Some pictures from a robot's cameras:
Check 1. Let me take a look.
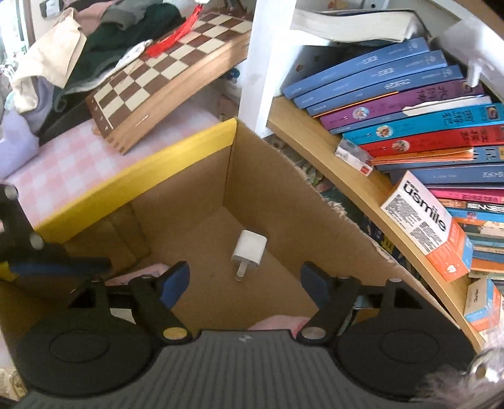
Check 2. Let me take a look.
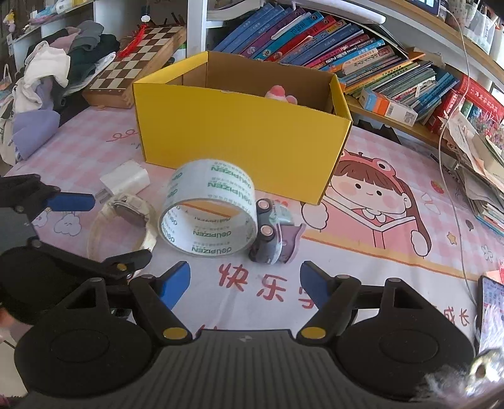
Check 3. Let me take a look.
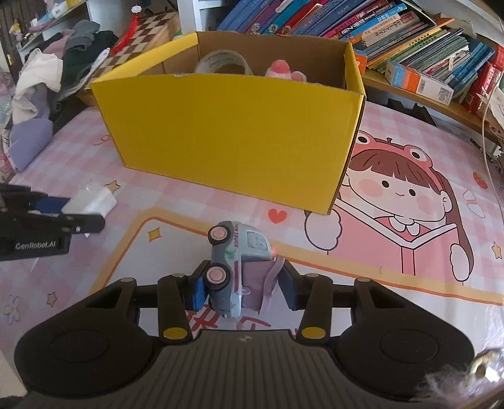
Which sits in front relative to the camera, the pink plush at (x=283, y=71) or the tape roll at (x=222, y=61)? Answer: the pink plush
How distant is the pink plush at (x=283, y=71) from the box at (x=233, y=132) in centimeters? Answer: 14.2 centimetres
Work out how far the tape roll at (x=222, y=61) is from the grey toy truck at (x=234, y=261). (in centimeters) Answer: 31.5 centimetres
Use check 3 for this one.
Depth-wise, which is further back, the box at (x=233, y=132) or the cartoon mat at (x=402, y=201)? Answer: the cartoon mat
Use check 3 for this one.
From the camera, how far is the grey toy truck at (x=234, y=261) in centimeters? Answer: 12.0 centimetres
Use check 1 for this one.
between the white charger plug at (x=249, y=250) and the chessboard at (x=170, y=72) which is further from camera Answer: the chessboard
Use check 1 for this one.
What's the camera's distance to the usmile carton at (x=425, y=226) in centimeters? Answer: 20.7 centimetres
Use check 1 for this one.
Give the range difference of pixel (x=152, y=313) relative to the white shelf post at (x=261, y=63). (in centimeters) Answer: -17.5 centimetres
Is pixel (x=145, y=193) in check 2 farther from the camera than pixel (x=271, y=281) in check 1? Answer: yep
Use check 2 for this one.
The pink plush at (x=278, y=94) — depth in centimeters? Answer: 32.4 centimetres
